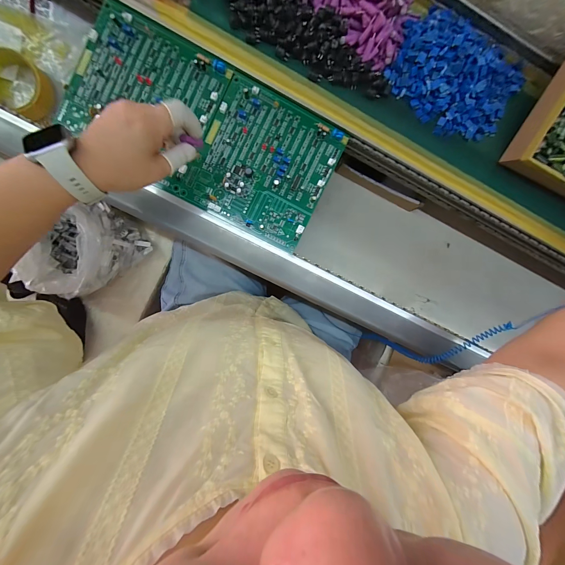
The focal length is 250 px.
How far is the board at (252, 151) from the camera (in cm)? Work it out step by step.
Opposite edges: (293, 103), (233, 221)
Real size: about 18.8 cm
Size in the image = sqrt((293 - 233)^2 + (221 - 103)^2) = 132 px
Distance from the camera = focal length * real size / size in the image = 250 * 18.8 / 132 = 35.6 cm
